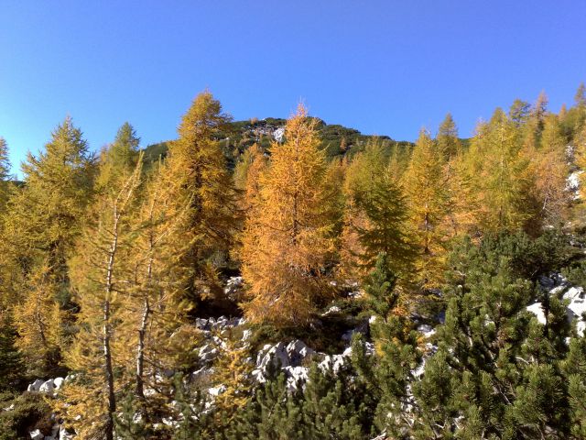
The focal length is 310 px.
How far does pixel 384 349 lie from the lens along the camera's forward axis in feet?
15.8

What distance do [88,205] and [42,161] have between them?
364cm

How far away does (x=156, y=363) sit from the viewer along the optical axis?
8.95 metres

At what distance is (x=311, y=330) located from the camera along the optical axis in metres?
12.2

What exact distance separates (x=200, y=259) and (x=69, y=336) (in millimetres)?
6693

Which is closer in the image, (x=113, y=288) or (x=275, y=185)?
(x=113, y=288)

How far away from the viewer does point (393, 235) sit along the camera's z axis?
1420 cm

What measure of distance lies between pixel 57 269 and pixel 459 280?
63.8 feet

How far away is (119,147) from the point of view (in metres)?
32.2

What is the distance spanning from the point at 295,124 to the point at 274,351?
9.22 metres

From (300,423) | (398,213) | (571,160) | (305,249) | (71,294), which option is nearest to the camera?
(300,423)

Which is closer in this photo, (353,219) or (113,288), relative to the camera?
(113,288)

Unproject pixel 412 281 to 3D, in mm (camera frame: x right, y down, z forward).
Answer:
(5622, 2908, 14484)

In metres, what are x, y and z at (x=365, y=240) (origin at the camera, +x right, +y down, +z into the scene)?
(3.45, 0.98, 14.61)

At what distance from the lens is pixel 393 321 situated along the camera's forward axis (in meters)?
5.20

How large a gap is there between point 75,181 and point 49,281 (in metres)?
5.99

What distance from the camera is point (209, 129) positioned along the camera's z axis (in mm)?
17297

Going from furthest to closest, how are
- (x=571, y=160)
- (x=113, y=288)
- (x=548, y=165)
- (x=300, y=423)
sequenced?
(x=571, y=160)
(x=548, y=165)
(x=113, y=288)
(x=300, y=423)

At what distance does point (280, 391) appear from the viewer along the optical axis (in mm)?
6855

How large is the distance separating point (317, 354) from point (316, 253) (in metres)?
3.65

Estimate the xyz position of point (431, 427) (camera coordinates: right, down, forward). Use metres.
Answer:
(2.03, 3.04, 4.51)

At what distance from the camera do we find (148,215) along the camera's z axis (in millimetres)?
8797

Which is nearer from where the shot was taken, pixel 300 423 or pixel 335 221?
pixel 300 423
